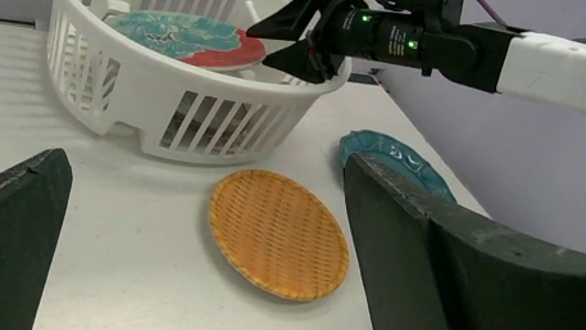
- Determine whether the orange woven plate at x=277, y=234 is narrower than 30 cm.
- Yes
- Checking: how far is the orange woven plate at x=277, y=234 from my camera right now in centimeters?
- 59.0 cm
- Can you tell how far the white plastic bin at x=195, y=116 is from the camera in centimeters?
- 56.9 cm
